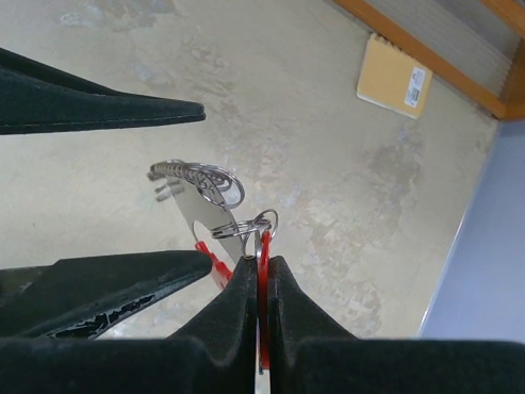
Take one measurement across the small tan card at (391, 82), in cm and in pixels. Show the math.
Real span ≈ 7.5 cm
Opposite edges: (383, 106), (403, 52)
Apparent span = √((403 − 383)² + (106 − 52)²) = 58 px
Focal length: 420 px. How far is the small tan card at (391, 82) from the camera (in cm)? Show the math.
Distance from the camera = focal length × real span ÷ apparent span = 420 × 7.5 ÷ 58 = 54.3 cm
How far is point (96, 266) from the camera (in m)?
0.139
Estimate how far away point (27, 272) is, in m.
0.137
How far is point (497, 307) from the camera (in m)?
0.568
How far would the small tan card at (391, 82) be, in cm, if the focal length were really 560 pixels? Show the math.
Distance from the camera = focal length × real span ÷ apparent span = 560 × 7.5 ÷ 58 = 72.4 cm
